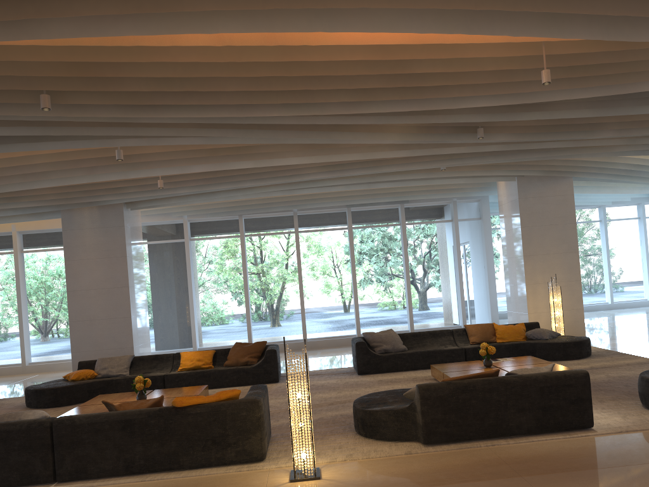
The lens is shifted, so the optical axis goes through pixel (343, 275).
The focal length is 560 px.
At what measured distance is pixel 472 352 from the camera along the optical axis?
9.68 meters

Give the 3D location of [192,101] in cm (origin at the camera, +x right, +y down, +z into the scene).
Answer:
(-158, -181, 586)

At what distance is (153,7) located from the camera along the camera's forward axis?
3.91 meters

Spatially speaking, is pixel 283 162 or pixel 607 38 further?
pixel 283 162

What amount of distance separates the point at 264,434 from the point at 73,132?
400cm

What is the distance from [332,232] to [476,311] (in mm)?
4325

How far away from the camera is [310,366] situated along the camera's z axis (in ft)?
36.8

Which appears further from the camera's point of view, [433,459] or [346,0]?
[433,459]

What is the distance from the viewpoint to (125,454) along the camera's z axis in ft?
16.6

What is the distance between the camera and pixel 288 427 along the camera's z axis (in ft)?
21.1

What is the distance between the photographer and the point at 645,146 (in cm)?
980

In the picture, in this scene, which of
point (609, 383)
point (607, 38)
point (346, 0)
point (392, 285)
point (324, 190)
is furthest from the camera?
point (392, 285)

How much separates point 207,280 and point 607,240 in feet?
43.2

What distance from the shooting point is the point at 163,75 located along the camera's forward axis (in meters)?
5.49

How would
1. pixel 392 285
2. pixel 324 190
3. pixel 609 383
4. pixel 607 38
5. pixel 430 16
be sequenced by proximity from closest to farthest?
pixel 430 16
pixel 607 38
pixel 609 383
pixel 324 190
pixel 392 285

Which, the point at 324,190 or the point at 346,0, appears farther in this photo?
the point at 324,190

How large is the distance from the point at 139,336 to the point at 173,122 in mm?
7040

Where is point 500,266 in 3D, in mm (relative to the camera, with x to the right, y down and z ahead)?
(5231, -333, 18799)

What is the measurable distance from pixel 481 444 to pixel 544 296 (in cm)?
769

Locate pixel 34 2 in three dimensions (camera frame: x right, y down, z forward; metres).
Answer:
(-2.12, -1.87, 3.86)

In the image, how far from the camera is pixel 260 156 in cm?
861

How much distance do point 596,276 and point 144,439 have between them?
17.4 metres

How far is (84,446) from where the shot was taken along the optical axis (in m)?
5.04
